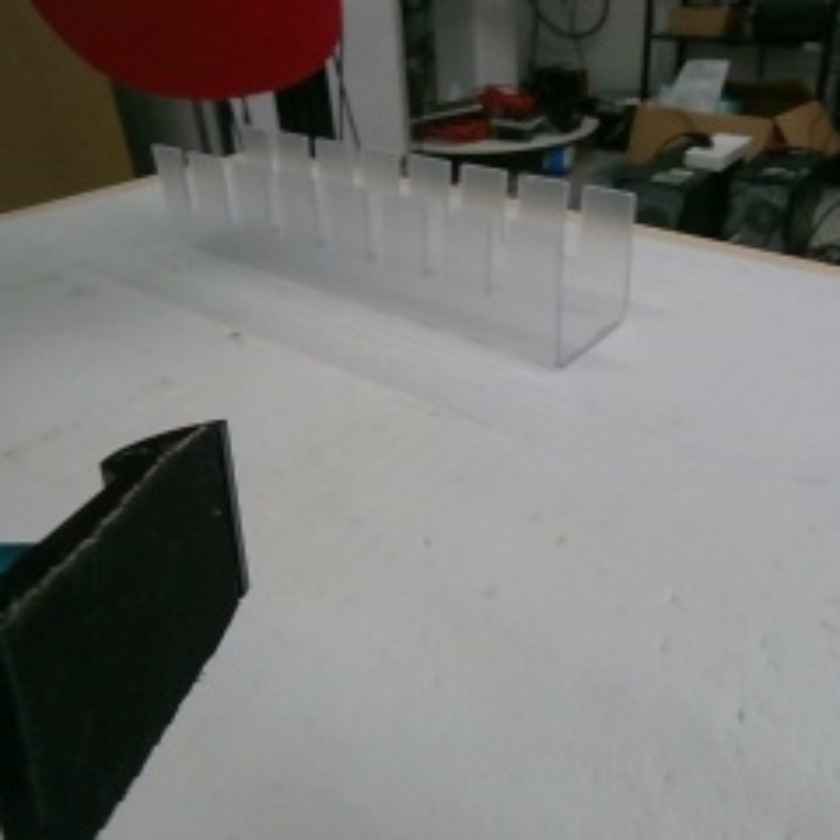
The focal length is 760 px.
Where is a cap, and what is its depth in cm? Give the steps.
Position in the image: (190, 40)
Edge pixels: (75, 50), (334, 50)
Size in pixels = 334 - 75 = 259 px
Physical size ≈ 11.9 cm
Depth = focal length · physical size / size in pixels = 760 · 11.9 / 259 = 34.9 cm
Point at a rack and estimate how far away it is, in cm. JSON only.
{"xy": [418, 236], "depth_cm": 36.8}
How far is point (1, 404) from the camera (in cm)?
33.7
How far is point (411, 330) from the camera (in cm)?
39.0
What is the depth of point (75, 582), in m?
0.061
